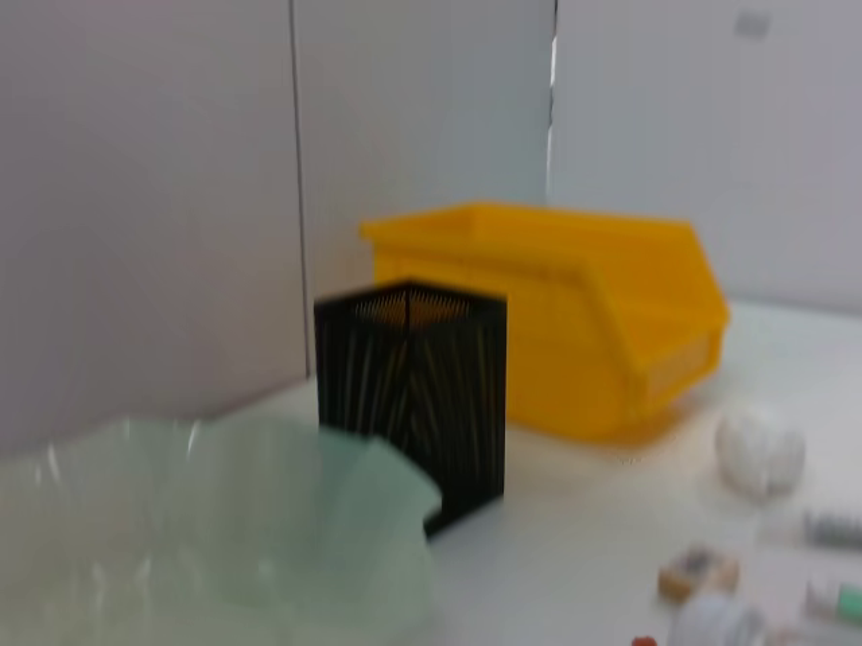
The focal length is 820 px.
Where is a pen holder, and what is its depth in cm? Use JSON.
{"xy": [411, 353], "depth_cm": 37.9}
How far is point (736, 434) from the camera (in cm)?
45.0
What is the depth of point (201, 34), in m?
0.507
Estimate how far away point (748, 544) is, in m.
0.407
